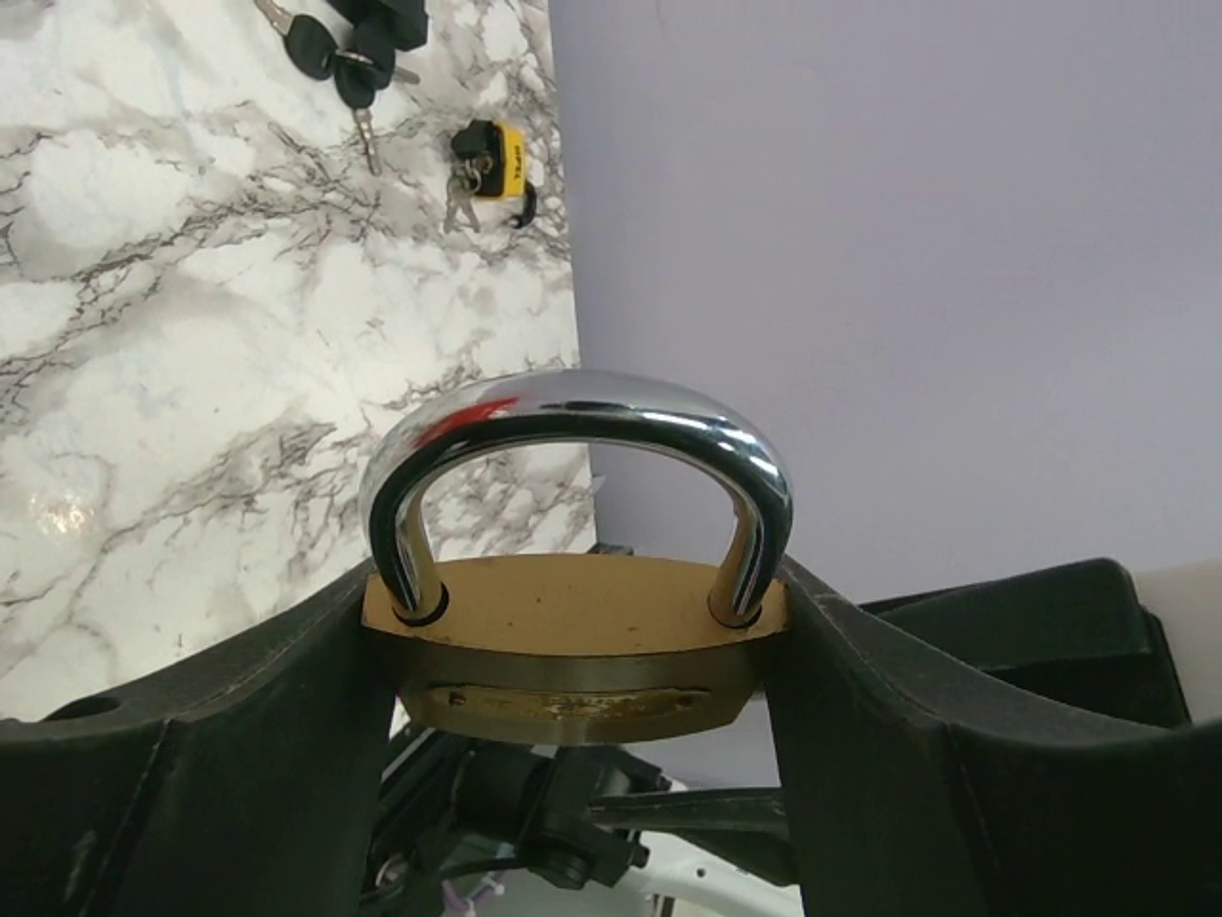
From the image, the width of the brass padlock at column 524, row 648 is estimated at 5.4 cm.
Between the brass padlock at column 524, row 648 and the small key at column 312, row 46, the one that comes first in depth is the brass padlock.
